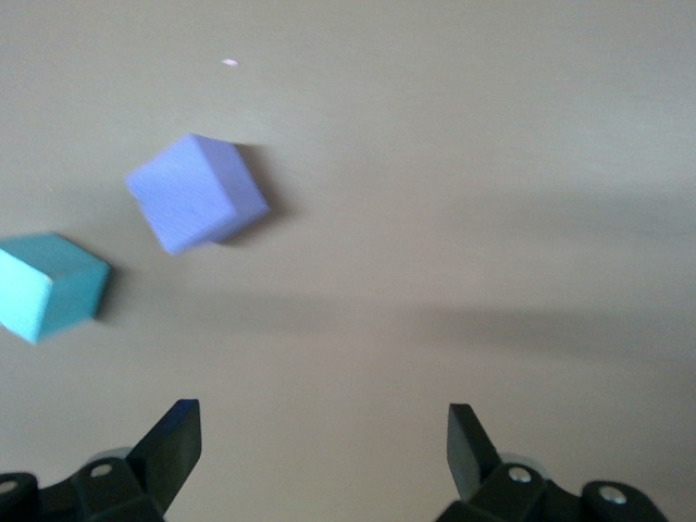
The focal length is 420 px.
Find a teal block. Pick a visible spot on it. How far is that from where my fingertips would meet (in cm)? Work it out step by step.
Where the fingertips would meet: pixel (324, 424), depth ≈ 16.4 cm
Teal block: pixel (49, 285), depth ≈ 31.3 cm
Forward = object depth − fingertip depth = 31.3 − 16.4 = 14.9 cm
Right of the fingertips ≈ -21.6 cm
Down from the fingertips ≈ -4.7 cm
Total distance = √(forward² + right² + down²) = √(14.9² + (-21.6)² + (-4.7)²) = 26.7 cm
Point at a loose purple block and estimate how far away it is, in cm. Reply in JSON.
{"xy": [198, 193], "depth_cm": 27.5}
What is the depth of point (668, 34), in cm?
26.3
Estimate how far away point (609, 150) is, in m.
0.281
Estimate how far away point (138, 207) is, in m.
0.350
